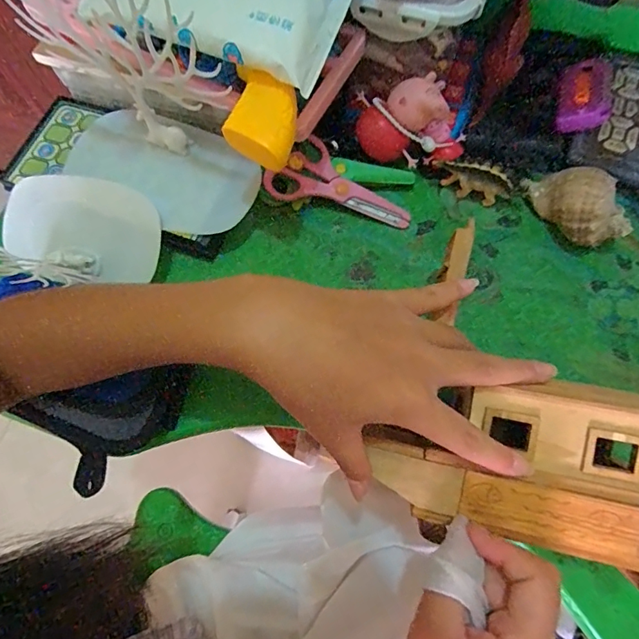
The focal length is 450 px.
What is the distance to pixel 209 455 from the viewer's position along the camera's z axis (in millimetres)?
925

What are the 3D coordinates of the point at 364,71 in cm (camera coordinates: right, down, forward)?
(3.7, -20.2, 36.6)

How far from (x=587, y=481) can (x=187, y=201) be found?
12.92 inches

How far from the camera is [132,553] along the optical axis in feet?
1.675

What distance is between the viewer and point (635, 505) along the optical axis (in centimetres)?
22.8

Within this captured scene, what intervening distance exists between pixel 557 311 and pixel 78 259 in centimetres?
37.3

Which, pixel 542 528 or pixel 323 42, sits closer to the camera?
pixel 542 528

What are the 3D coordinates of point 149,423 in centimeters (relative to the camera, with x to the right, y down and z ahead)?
(-11.9, 7.3, 31.2)

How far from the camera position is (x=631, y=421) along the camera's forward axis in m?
0.232

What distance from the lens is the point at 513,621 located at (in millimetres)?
197

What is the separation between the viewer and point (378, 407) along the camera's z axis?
206 mm

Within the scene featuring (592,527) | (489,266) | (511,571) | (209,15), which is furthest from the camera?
(489,266)

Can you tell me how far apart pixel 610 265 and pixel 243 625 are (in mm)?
437

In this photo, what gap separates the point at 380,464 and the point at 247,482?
0.752 m

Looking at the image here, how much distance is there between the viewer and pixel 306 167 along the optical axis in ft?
1.206

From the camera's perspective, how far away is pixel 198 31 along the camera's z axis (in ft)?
0.907

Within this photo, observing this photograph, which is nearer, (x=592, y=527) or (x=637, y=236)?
(x=592, y=527)

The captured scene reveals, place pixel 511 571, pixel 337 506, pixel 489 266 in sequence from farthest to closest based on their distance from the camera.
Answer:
pixel 337 506 > pixel 489 266 > pixel 511 571

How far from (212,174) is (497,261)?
0.241m

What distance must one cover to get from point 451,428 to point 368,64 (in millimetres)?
297

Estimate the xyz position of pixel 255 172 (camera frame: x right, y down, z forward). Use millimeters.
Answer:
(-52, -118, 360)

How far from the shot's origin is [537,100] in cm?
37.4

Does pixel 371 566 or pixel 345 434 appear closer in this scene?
pixel 345 434
